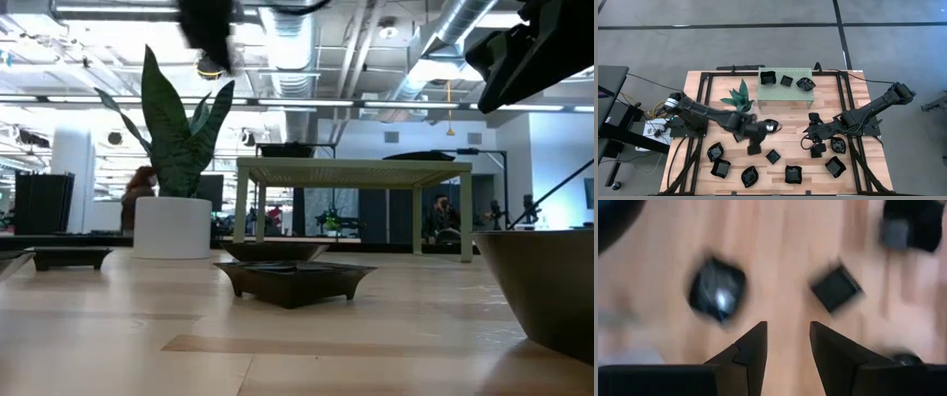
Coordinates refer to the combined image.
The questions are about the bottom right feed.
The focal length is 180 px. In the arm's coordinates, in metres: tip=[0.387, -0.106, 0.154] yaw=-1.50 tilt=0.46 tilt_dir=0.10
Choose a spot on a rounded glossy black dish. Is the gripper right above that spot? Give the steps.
Rounded glossy black dish: at (716, 291)
Where the gripper would land: (782, 324)
Error right in the image ≈ -0.093 m
Error up in the image ≈ 0.047 m
Image right, in the arm's axes = (cos(yaw), sin(yaw)) = (cos(-1.50), sin(-1.50)) = (0.071, -0.997)
Image up, in the arm's axes = (-sin(yaw), cos(yaw)) = (0.997, 0.071)
Move = error right · image right + error up · image up = -0.093 · (0.071, -0.997) + 0.047 · (0.997, 0.071) = (0.040, 0.096) m
Target = tip + move = (0.387, -0.106) + (0.040, 0.096) = (0.427, -0.010) m
Distance to move = √(0.040² + 0.096²) = 0.104 m
Lined up (within 0.02 m)? 0.104 ≥ 0.02, so no
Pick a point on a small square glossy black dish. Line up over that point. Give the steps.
Small square glossy black dish: at (835, 288)
Where the gripper would land: (782, 324)
Error right in the image ≈ 0.081 m
Error up in the image ≈ 0.052 m
Image right, in the arm's axes = (cos(yaw), sin(yaw)) = (cos(-1.50), sin(-1.50)) = (0.071, -0.997)
Image up, in the arm's axes = (-sin(yaw), cos(yaw)) = (0.997, 0.071)
Move = error right · image right + error up · image up = 0.081 · (0.071, -0.997) + 0.052 · (0.997, 0.071) = (0.058, -0.077) m
Target = tip + move = (0.387, -0.106) + (0.058, -0.077) = (0.445, -0.183) m
Distance to move = √(0.058² + (-0.077)²) = 0.096 m
Lined up already (within 0.02 m)? 0.096 ≥ 0.02, so no
